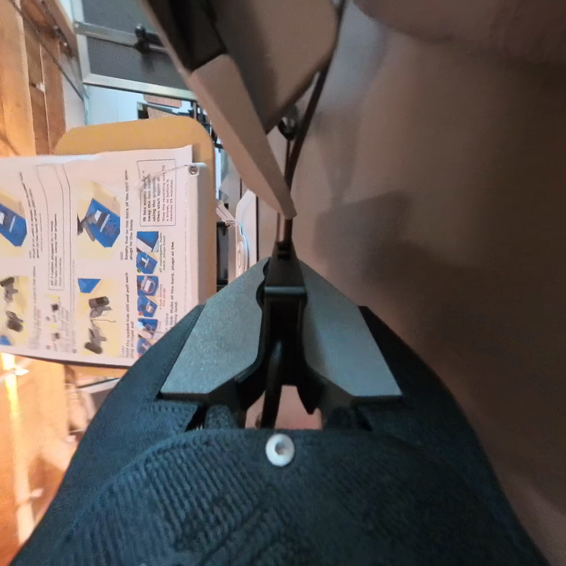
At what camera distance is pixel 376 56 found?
12.9 centimetres

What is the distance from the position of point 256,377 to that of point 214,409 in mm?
15

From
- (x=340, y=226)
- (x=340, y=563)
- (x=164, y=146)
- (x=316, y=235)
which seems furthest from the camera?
(x=164, y=146)

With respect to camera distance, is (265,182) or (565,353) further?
(265,182)

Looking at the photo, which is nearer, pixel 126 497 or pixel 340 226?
pixel 126 497

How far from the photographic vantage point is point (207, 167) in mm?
292

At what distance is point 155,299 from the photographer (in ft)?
1.03

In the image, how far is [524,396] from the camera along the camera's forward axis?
0.08m

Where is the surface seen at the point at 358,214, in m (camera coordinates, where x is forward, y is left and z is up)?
(0.148, -0.047, 0.042)

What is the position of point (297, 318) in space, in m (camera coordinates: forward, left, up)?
(0.080, -0.005, -0.012)

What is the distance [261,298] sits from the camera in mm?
101

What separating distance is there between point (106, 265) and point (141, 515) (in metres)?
0.36

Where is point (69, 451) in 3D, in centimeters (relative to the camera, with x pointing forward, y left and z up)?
(461.2, 408.4, -322.5)

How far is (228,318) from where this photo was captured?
88 millimetres

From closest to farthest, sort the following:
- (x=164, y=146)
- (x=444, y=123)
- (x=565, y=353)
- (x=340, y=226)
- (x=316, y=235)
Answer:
1. (x=565, y=353)
2. (x=444, y=123)
3. (x=340, y=226)
4. (x=316, y=235)
5. (x=164, y=146)

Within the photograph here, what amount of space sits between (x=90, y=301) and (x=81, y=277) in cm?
3.6

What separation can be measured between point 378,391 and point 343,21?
8.63 inches

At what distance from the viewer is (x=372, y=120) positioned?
0.439 feet

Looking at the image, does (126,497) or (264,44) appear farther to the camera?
(264,44)

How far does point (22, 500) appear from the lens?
3.38 m

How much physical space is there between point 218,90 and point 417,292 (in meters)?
0.11

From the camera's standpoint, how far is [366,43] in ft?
0.45

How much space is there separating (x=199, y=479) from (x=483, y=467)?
0.06 meters
